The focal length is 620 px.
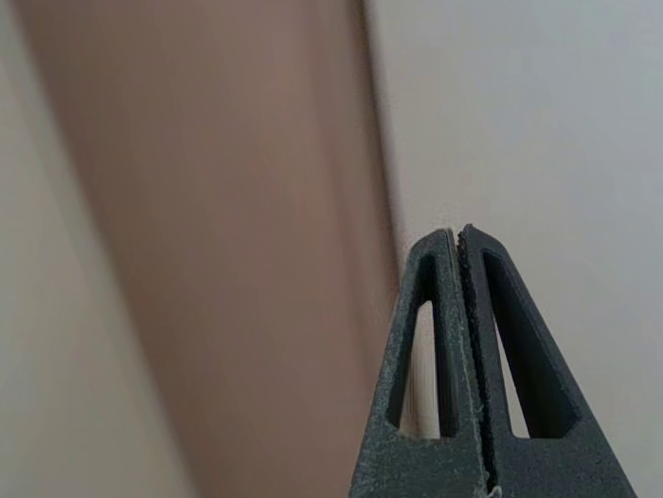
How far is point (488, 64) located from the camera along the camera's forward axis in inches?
21.29

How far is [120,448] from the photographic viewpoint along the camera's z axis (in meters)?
0.578

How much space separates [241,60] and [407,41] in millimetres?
158

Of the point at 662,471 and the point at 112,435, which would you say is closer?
the point at 112,435

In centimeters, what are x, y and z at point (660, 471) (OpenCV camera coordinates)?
(41.0, 27.7, 71.1)

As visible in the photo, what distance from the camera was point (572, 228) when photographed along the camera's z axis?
0.594 meters

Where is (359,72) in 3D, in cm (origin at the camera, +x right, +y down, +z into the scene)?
(2.8, -16.3, 57.9)

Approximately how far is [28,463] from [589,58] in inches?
21.63

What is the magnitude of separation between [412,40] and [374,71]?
0.044 m

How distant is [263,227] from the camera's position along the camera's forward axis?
66.5 centimetres

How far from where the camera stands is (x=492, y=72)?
1.782 feet

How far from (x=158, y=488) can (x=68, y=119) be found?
380mm

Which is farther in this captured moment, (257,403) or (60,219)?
(257,403)

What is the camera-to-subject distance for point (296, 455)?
2.621 ft

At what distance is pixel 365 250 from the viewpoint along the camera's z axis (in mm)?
652

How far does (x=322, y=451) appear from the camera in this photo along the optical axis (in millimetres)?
792

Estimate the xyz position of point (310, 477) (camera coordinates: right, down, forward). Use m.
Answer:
(-0.027, 0.304, 0.814)

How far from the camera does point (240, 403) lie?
2.520 feet

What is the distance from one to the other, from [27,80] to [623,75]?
49.0 centimetres

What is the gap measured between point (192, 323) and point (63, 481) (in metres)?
0.258

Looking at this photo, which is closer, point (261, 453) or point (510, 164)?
point (510, 164)
